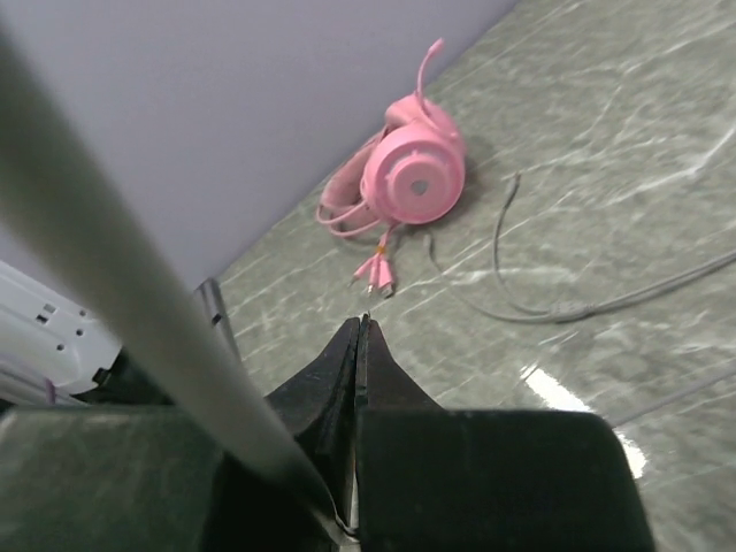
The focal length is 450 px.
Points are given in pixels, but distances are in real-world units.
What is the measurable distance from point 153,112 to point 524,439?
701 mm

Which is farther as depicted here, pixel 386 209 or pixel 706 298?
pixel 386 209

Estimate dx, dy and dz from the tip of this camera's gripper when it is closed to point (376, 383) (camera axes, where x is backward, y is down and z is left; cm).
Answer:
(5.8, 0.4, -0.5)

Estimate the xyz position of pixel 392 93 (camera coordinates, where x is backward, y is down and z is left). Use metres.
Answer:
(-0.741, -0.296, -0.027)

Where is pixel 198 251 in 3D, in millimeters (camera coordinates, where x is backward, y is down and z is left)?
(-721, -36, 285)

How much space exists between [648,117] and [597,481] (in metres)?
0.497

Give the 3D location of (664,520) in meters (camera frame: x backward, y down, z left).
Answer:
(-0.243, 0.134, -0.157)

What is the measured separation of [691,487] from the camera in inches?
9.67

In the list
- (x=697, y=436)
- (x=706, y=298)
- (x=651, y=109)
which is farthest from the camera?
(x=651, y=109)

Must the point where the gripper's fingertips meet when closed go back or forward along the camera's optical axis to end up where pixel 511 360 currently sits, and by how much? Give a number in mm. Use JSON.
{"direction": "forward", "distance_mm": 205}

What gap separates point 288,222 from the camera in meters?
0.719

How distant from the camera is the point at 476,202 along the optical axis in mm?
493

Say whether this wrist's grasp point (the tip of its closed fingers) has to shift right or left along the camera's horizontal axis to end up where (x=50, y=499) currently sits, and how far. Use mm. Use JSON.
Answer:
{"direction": "left", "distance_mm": 17}

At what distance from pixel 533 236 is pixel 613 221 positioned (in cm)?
6.8

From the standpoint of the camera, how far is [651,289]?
0.326 metres

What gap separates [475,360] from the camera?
0.372 meters

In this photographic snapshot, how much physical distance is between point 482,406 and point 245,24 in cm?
58.0

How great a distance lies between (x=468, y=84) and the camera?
67.0 cm

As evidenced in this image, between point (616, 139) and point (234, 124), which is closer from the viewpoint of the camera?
point (616, 139)

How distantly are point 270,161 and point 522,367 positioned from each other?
519 millimetres

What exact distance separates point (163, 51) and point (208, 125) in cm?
10.7

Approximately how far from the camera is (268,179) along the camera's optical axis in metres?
0.718

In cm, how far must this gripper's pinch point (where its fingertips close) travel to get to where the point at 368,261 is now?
34.9

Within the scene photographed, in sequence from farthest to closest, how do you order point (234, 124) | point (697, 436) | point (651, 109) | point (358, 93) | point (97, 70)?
point (358, 93), point (234, 124), point (97, 70), point (651, 109), point (697, 436)

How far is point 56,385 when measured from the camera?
38.5cm

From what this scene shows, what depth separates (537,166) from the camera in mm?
476

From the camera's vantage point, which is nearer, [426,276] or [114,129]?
[426,276]
